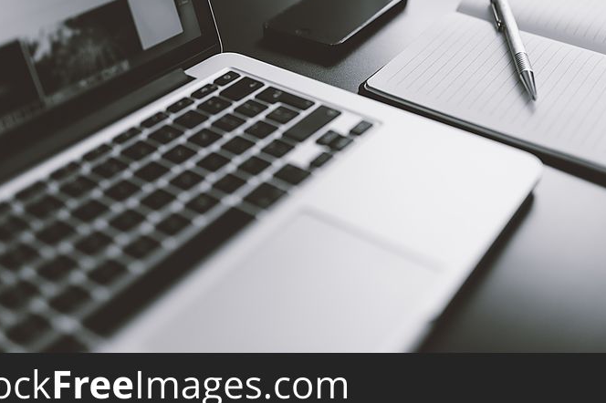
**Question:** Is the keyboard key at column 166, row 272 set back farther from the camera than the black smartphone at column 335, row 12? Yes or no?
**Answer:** No

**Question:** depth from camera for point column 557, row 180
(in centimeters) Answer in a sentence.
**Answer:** Point column 557, row 180 is at a depth of 50.2 centimeters.

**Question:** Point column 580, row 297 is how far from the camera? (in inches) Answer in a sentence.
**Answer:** Point column 580, row 297 is at a depth of 17.3 inches.

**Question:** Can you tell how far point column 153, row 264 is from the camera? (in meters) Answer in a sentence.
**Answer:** The camera is separated from point column 153, row 264 by 0.415 meters.

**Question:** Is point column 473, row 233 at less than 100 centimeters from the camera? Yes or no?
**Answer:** Yes

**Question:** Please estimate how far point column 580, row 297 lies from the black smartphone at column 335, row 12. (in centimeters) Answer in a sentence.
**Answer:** The actual distance between point column 580, row 297 and the black smartphone at column 335, row 12 is close to 28.3 centimeters.

